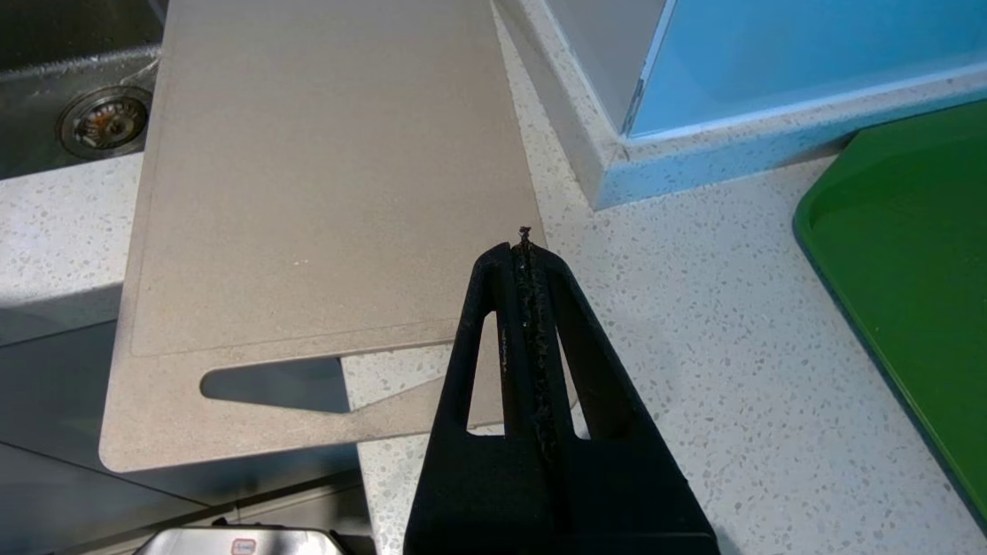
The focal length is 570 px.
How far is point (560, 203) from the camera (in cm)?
34.9
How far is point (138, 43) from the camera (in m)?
0.703
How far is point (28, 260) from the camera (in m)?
0.340
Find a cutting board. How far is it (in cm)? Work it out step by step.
Position in the image: (321, 165)
Edges: (131, 232), (535, 196)
Span in the image = √((535 - 131)² + (232 - 196)²) = 406 px
Actual span ≈ 25.1 cm
Distance = focal length · actual span / span in the image = 570 · 25.1 / 406 = 35.2 cm
